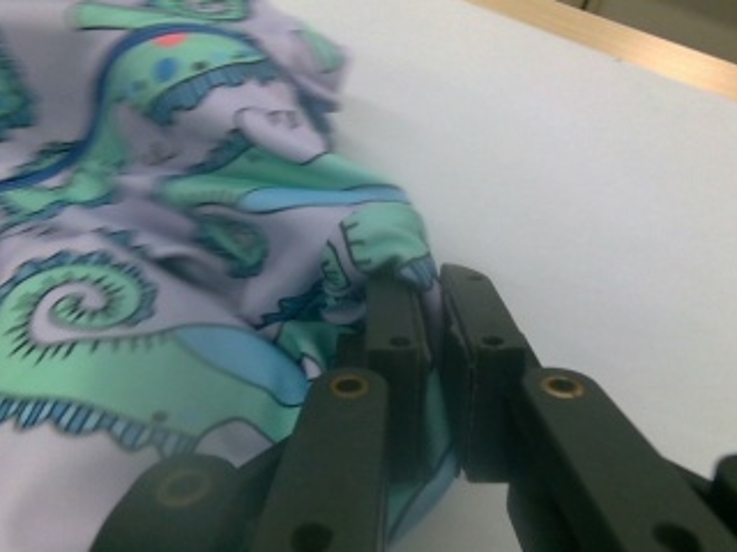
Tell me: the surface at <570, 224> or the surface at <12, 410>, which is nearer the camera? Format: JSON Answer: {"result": "surface at <12, 410>"}
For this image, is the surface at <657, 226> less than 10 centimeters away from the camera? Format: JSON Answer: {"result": false}
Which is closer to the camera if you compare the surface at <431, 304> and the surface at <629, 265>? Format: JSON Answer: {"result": "surface at <431, 304>"}
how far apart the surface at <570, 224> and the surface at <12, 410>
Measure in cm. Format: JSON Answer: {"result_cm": 18.3}
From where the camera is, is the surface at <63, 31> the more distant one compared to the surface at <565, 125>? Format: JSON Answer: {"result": false}
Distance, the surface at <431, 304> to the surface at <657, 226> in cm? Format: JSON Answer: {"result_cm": 15.2}
